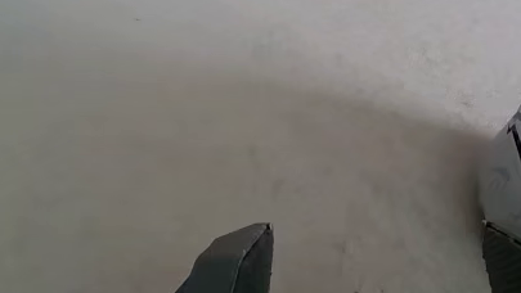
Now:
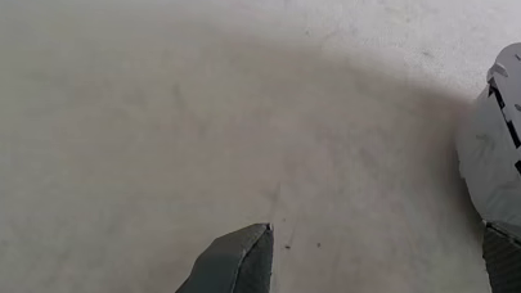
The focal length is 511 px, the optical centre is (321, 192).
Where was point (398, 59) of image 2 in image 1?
[437, 110]
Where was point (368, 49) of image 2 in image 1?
[411, 101]
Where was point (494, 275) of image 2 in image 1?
on the gripper
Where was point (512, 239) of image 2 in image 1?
on the gripper
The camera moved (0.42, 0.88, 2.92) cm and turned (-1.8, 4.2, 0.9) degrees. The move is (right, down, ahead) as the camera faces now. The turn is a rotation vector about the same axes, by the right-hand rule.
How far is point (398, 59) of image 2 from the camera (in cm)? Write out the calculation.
Match in image 1: (437, 110)
Lens distortion: small
Without the rotation = (437, 110) rotated by (1.8, -4.2, -0.9) degrees = (397, 93)
Parallax in y = 93 − 59 = 34 px
Pixels from centre = 93 − 192 = -99 px
Depth = (focal length × move down − pixels from centre × move ahead) / parallax = (511 × 0.88 − (-99) × 2.92) / 34 = (449.68 − (-289.08)) / 34 = 738.76 / 34 = 21.7 cm
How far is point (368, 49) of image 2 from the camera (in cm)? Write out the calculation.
Match in image 1: (411, 101)
Lens distortion: small
Without the rotation = (411, 101) rotated by (1.8, -4.2, -0.9) degrees = (372, 84)
Parallax in y = 84 − 49 = 35 px
Pixels from centre = 84 − 192 = -108 px
Depth = (focal length × move down − pixels from centre × move ahead) / parallax = (511 × 0.88 − (-108) × 2.92) / 35 = (449.68 − (-315.36)) / 35 = 765.04 / 35 = 21.9 cm
